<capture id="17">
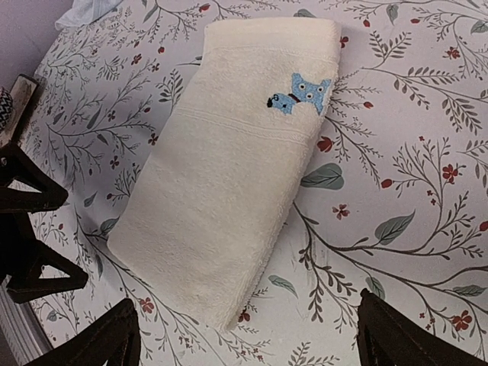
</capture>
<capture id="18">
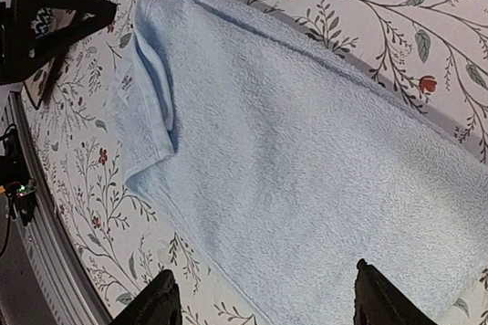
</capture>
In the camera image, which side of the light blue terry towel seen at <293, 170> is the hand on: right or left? left
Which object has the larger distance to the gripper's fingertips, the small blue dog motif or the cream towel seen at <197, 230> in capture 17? small blue dog motif
